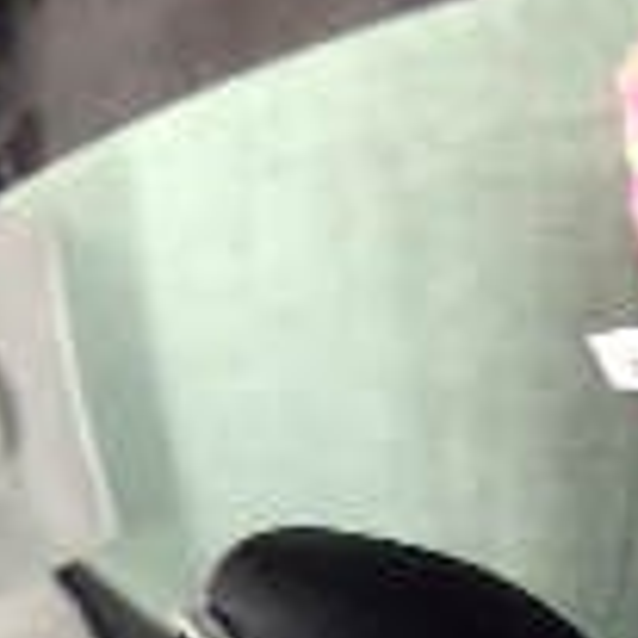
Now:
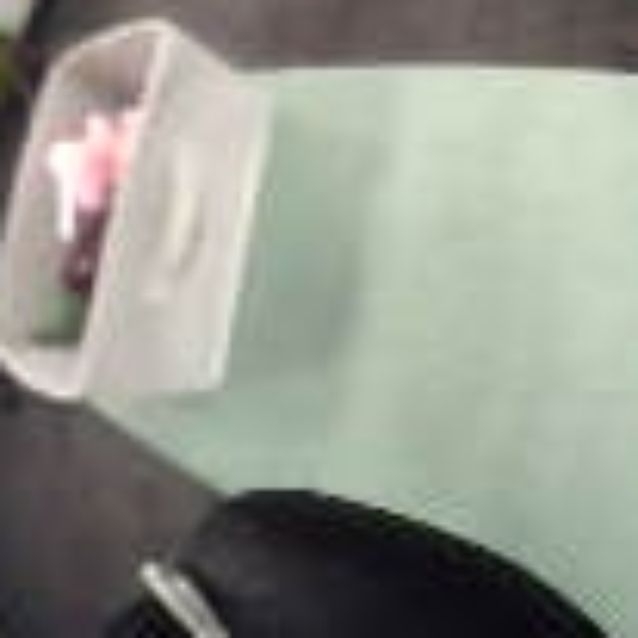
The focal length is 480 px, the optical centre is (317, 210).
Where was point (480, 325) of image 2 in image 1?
[300, 486]
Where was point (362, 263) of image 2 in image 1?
[171, 408]
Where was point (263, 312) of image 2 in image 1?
[118, 462]
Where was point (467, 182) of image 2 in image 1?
[238, 292]
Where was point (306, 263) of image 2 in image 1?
[130, 408]
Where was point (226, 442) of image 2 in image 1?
[141, 587]
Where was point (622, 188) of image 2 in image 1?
[442, 266]
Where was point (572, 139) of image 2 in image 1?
[350, 195]
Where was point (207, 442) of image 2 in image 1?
[130, 585]
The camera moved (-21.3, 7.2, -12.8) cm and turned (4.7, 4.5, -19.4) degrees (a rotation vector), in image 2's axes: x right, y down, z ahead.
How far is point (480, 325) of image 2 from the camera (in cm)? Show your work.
Same point in image 1: (300, 486)
Lens distortion: too large to triangulate
Depth: about 36.3 cm
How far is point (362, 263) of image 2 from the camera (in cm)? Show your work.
Same point in image 1: (171, 408)
Lens distortion: too large to triangulate
Depth: about 42.4 cm
